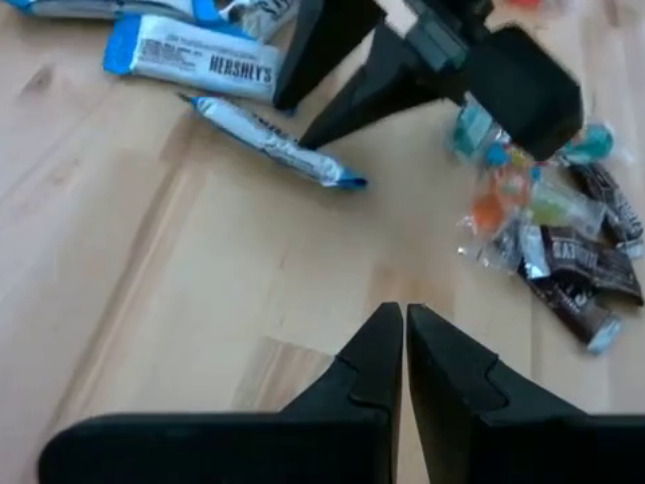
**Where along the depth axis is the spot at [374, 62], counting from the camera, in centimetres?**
18.4 centimetres

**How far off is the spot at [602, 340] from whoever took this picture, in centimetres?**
20.7 centimetres

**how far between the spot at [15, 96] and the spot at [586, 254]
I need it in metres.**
0.281 metres

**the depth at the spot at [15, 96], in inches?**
8.0 inches

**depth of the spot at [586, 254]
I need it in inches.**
8.5 inches

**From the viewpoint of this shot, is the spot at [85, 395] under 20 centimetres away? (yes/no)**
yes

